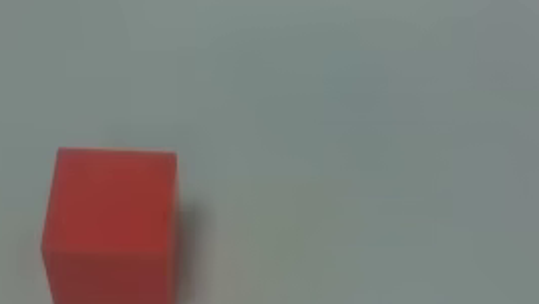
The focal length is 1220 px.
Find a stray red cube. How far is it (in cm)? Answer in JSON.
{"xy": [113, 230], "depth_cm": 38.5}
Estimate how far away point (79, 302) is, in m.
0.406
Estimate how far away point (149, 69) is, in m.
0.480
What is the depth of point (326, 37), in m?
0.492
